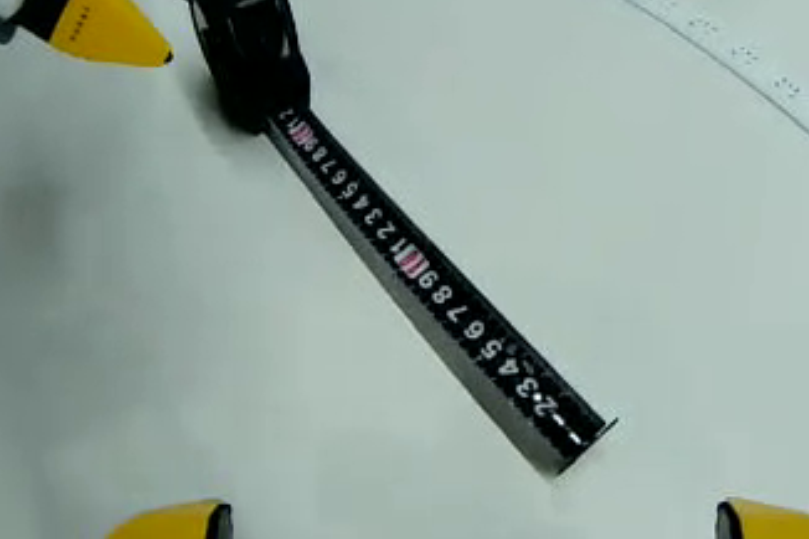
Could you tell me whether the blade at (433, 296) would fit into a gap 40 mm wide?
A: Yes
B: No
A

